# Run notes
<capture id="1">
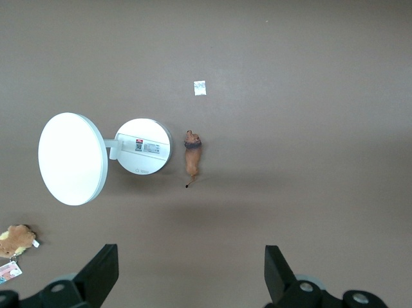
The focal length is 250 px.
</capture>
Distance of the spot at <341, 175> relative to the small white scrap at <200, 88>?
approximately 36.5cm

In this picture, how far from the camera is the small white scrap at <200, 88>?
approximately 53.1cm

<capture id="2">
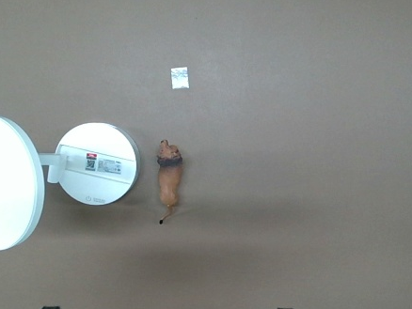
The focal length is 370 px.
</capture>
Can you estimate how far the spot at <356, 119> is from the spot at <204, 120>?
approximately 22.4cm

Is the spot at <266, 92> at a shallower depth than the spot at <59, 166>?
no

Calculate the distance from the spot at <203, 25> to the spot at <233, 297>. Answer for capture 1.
approximately 61.9cm

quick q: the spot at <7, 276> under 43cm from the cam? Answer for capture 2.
no

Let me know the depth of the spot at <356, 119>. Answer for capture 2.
approximately 54.7cm

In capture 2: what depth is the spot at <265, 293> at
approximately 56.0cm

